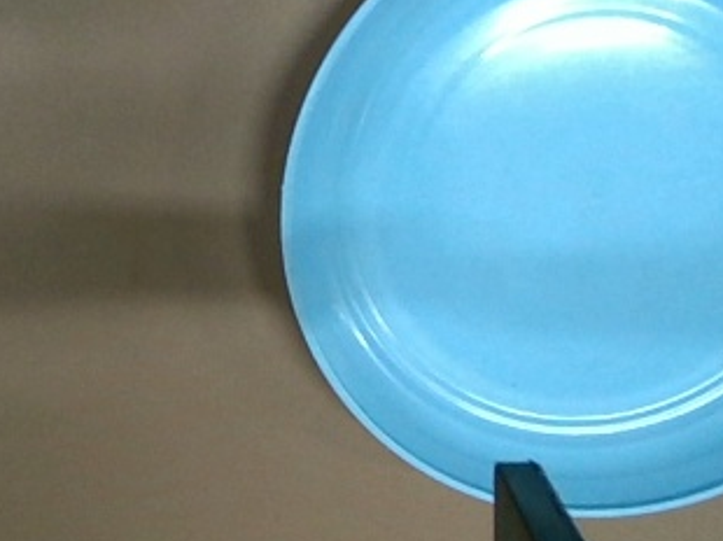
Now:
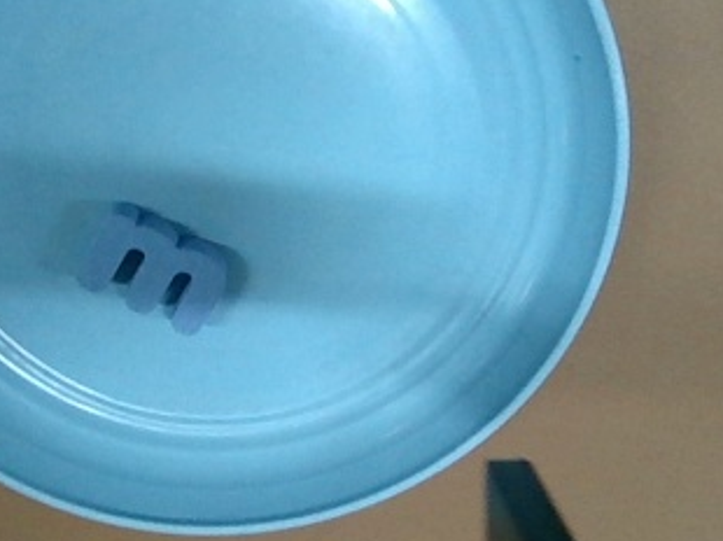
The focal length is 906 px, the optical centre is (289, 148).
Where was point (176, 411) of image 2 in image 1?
[566, 415]
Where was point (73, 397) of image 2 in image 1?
[483, 411]
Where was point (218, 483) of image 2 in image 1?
[614, 473]
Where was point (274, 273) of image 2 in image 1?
[642, 289]
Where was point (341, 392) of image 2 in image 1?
[707, 386]
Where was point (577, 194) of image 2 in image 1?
out of view
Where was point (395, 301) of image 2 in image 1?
out of view
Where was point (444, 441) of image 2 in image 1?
out of view
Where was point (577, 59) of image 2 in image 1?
out of view
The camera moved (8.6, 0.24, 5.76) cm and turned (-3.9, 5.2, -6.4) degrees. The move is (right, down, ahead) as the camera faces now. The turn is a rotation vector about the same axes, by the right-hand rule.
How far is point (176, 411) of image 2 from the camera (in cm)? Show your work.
Match in image 1: (566, 415)
Lens distortion: small
Corrected for the turn = (566, 415) rotated by (3.9, -5.2, 6.4) degrees = (448, 368)
Parallax in x = 448 - 176 = 272 px
Pixels from centre = 448 - 289 = 159 px
Depth = (focal length * move right - pixels from centre * move ahead) / parallax = (906 * 8.6 - 159 * 5.76) / 272 = (7791.6 - 915.84) / 272 = 6875.76 / 272 = 25.3 cm
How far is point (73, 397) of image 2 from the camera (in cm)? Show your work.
Match in image 1: (483, 411)
Lens distortion: small
Corrected for the turn = (483, 411) rotated by (3.9, -5.2, 6.4) degrees = (370, 357)
Parallax in x = 370 - 73 = 297 px
Pixels from centre = 370 - 289 = 81 px
Depth = (focal length * move right - pixels from centre * move ahead) / parallax = (906 * 8.6 - 81 * 5.76) / 297 = (7791.6 - 466.56) / 297 = 7325.04 / 297 = 24.7 cm
